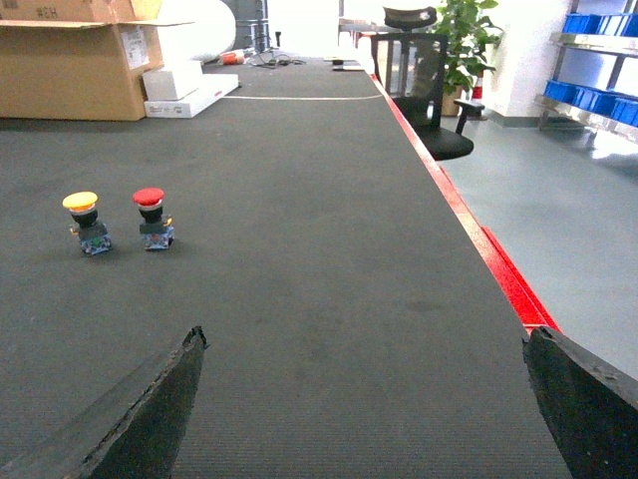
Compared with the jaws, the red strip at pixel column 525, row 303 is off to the right.
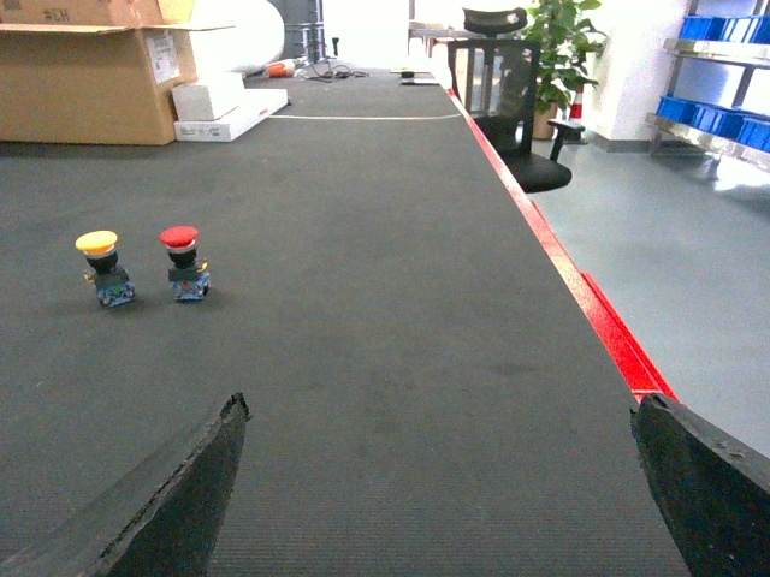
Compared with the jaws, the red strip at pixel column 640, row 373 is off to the right.
